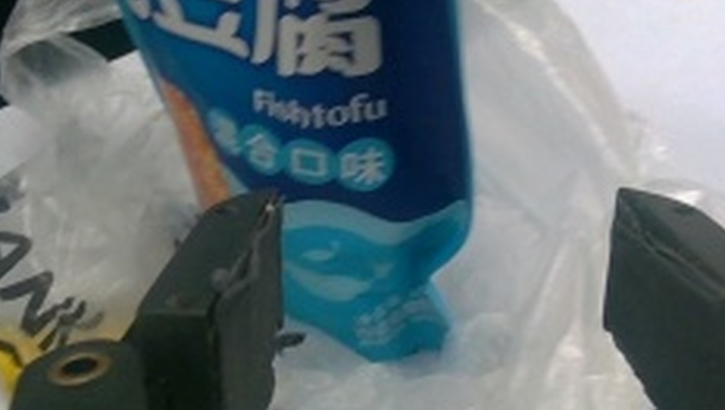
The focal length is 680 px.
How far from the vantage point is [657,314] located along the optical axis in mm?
85

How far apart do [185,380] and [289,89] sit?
0.110 m

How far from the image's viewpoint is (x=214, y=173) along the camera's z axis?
0.219 m

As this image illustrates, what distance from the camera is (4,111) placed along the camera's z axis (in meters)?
0.419

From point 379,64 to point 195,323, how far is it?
4.12 inches

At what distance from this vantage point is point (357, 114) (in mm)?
171

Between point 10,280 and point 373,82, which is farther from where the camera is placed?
point 10,280

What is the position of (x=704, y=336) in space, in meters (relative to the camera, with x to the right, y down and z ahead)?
(0.038, 0.015, 0.075)

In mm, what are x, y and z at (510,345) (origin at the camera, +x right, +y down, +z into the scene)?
(53, 50, 239)

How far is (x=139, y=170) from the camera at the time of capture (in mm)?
344

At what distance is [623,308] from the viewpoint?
0.094 m

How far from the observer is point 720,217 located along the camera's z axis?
0.271 metres

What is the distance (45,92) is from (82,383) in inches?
13.61

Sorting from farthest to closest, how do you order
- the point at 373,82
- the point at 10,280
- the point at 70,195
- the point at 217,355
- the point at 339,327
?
1. the point at 70,195
2. the point at 10,280
3. the point at 339,327
4. the point at 373,82
5. the point at 217,355

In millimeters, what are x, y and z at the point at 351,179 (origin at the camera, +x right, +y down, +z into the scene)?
(-3, -7, 185)

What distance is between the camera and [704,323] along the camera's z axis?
0.244 ft

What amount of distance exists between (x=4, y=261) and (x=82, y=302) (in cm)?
4.2

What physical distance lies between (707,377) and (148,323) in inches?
2.41

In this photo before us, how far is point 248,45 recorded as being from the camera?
175 mm

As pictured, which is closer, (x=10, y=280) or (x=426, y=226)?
(x=426, y=226)

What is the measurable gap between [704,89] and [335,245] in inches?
9.10

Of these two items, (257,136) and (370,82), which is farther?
(257,136)

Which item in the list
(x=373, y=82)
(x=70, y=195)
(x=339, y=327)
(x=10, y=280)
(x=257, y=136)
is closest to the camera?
(x=373, y=82)
